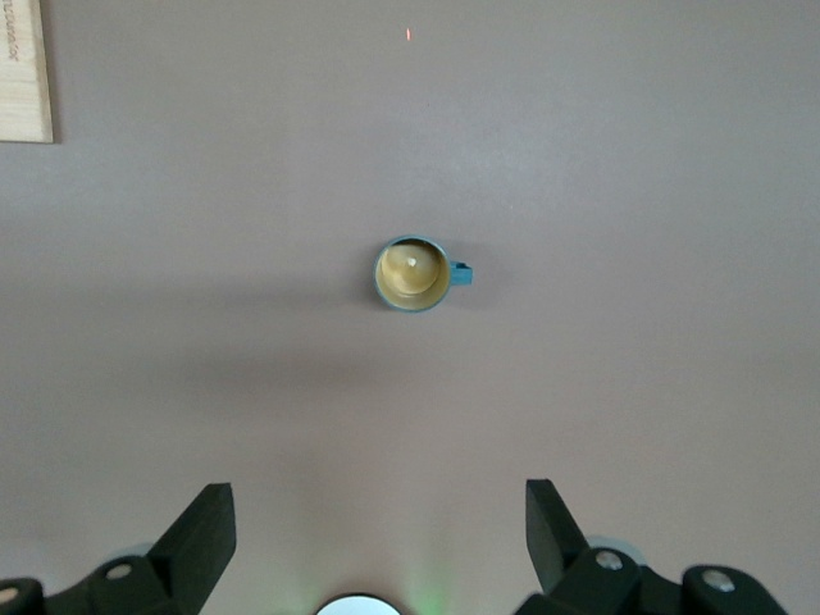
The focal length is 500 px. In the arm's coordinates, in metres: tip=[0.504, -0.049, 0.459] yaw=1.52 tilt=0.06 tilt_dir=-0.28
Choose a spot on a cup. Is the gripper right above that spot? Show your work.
Cup: at (414, 272)
Going straight down, the gripper lands at: (405, 294)
Offset right in the image ≈ 0.012 m
Offset up in the image ≈ 0.028 m
Image right, in the arm's axes = (cos(yaw), sin(yaw)) = (cos(1.52), sin(1.52)) = (0.051, 0.999)
Image up, in the arm's axes = (-sin(yaw), cos(yaw)) = (-0.999, 0.051)
Move = offset right * image right + offset up * image up = 0.012 * (0.051, 0.999) + 0.028 * (-0.999, 0.051) = (-0.027, 0.013) m
New position = tip + move = (0.504, -0.049) + (-0.027, 0.013) = (0.477, -0.036) m
Length of the move = sqrt((-0.027)^2 + 0.013^2) = 0.030 m
Lined up (within 0.02 m)? 0.030 >= 0.02, so no
